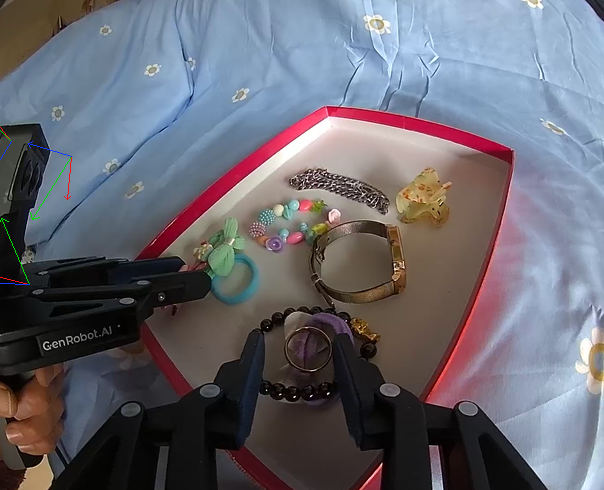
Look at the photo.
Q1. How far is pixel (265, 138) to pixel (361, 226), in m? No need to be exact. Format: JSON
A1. {"value_m": 0.23}

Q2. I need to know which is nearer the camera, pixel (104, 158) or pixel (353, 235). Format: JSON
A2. {"value": "pixel (353, 235)"}

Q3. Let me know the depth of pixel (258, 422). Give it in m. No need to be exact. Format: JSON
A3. {"value_m": 0.11}

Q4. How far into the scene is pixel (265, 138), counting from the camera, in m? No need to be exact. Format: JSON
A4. {"value_m": 0.34}

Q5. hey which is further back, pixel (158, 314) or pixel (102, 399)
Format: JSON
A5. {"value": "pixel (158, 314)"}

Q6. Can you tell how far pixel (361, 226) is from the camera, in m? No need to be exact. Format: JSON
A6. {"value_m": 0.18}

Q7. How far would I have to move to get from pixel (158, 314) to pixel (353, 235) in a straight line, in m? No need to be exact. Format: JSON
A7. {"value_m": 0.15}

